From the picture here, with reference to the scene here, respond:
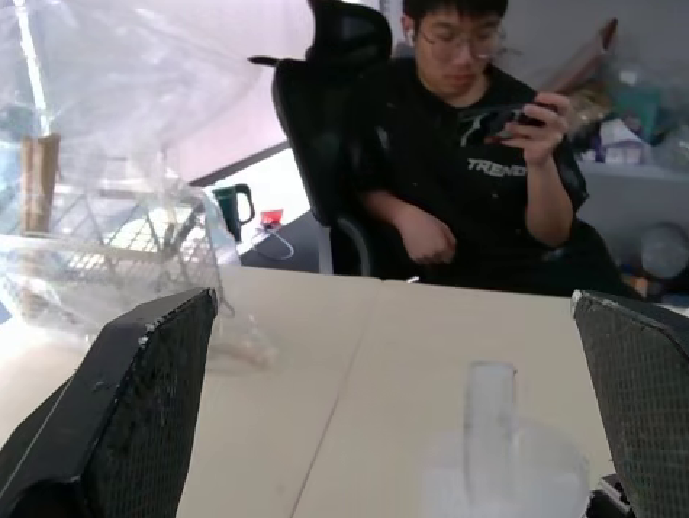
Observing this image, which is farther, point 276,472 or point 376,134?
point 376,134

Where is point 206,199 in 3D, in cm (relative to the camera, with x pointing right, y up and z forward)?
(-12.3, 5.4, 51.3)

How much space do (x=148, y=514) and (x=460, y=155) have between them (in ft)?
3.421

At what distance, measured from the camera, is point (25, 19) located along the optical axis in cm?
42.1

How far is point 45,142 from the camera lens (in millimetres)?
443

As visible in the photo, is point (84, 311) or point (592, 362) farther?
point (84, 311)

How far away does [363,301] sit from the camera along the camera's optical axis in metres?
0.658

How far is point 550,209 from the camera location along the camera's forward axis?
3.433 feet

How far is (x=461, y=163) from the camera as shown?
3.484 ft

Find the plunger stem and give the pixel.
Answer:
(491, 418)

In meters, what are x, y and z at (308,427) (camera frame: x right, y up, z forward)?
(-0.029, -0.137, 0.465)

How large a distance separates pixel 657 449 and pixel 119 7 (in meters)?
0.467

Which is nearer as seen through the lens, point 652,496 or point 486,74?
point 652,496

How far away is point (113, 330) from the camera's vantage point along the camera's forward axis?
7.7 centimetres

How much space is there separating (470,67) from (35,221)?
81.0 cm

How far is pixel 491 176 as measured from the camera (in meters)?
1.055

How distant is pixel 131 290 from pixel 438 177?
0.723 m

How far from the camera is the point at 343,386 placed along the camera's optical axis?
51.5cm
